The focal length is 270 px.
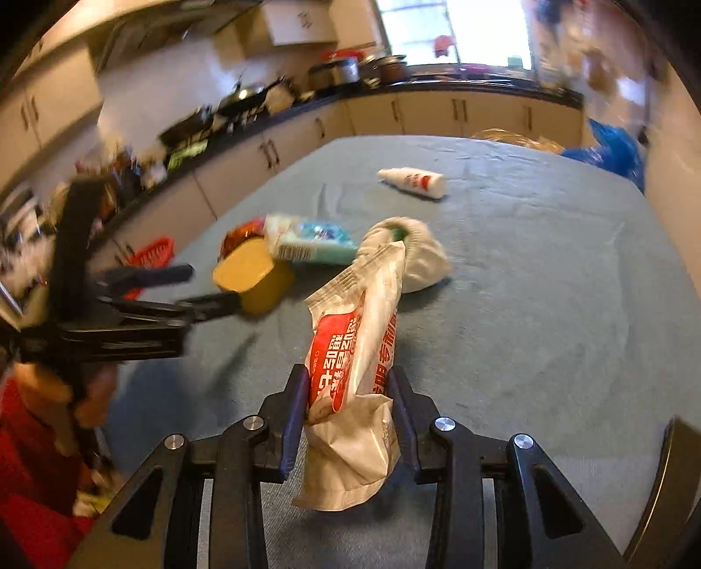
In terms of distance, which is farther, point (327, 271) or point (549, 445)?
point (327, 271)

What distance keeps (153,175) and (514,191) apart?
107.9 centimetres

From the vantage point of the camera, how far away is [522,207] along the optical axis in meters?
0.23

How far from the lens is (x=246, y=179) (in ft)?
3.40

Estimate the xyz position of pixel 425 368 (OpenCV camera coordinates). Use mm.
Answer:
(46, 38, 147)

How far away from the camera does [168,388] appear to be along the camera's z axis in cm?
17.6

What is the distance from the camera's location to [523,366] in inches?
5.07

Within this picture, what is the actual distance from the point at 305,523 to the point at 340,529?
0.02m

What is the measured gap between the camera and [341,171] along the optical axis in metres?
0.39

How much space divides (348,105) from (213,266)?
167.1cm

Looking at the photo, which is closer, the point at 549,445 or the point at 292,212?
the point at 549,445

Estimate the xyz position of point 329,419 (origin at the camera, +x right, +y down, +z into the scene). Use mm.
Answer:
(-6, 45, 96)

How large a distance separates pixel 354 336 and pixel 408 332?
6.4 cm

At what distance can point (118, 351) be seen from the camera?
0.10m

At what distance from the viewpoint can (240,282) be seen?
0.20 meters

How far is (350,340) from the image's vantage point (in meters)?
0.11

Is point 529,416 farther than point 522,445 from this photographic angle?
Yes

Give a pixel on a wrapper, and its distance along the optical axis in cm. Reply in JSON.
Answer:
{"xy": [359, 345], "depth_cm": 10.8}
